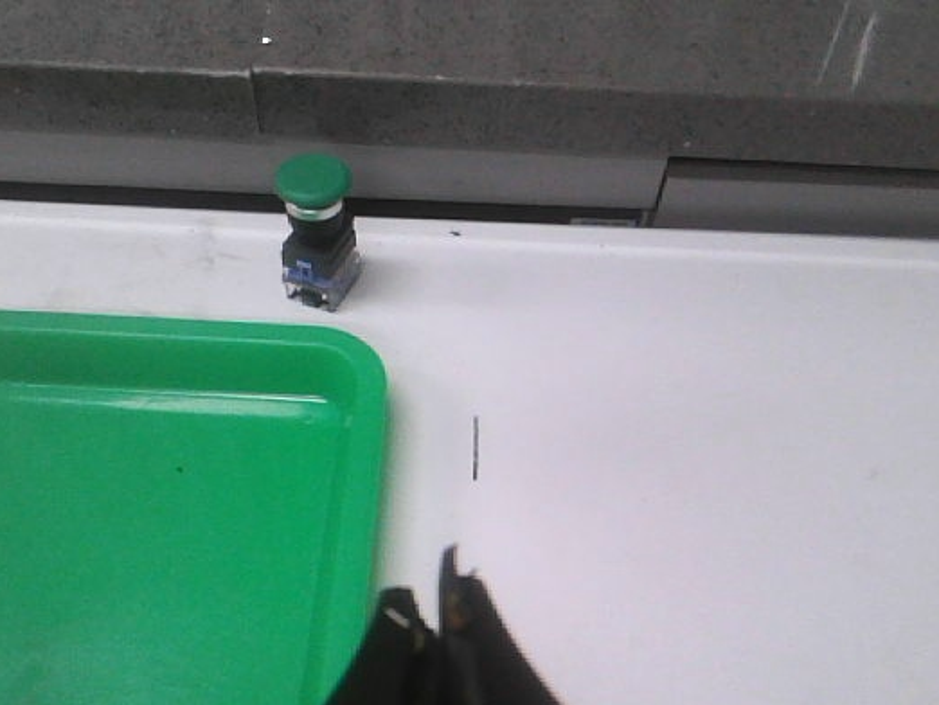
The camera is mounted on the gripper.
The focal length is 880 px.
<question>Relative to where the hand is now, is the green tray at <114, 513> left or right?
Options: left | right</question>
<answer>left</answer>
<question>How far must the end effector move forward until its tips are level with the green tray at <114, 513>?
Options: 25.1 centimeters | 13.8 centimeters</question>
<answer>25.1 centimeters</answer>
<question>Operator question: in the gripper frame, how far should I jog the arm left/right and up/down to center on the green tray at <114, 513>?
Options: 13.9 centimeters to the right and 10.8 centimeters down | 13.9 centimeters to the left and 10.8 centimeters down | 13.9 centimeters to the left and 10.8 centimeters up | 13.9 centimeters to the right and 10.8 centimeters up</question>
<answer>13.9 centimeters to the left and 10.8 centimeters down</answer>
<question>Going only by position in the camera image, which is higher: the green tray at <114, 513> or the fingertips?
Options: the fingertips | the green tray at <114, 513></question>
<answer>the green tray at <114, 513></answer>
